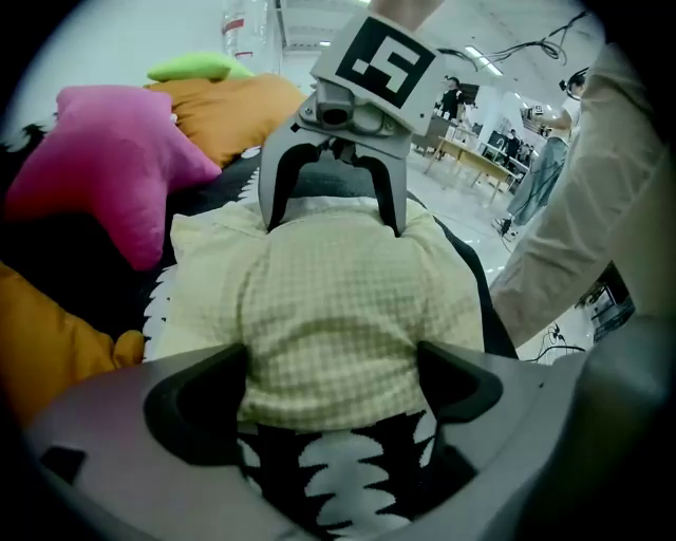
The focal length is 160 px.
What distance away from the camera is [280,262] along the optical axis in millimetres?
96

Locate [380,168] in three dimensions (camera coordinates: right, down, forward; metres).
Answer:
(0.041, -0.096, 0.135)

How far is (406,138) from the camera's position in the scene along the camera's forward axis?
115 mm

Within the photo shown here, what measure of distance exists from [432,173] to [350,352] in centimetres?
249.2

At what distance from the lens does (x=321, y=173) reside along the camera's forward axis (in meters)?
0.255

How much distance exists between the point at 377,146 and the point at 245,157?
32.6cm

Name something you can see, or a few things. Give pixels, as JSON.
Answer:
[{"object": "green cushion", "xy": [195, 69]}, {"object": "shorts", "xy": [339, 297]}]

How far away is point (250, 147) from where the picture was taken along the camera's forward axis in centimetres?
29.8

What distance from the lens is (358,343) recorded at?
7.4cm

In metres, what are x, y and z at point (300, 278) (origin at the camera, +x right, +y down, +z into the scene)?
(-0.021, 0.005, 0.091)

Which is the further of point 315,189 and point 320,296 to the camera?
point 315,189

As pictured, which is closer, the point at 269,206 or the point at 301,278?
the point at 301,278

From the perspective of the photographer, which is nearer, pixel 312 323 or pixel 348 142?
pixel 312 323

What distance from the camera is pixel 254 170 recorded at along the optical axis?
24.9 cm

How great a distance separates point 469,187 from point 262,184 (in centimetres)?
273.2

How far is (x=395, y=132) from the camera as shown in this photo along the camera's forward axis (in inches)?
4.44

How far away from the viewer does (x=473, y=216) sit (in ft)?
4.010

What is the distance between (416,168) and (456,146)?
622 mm
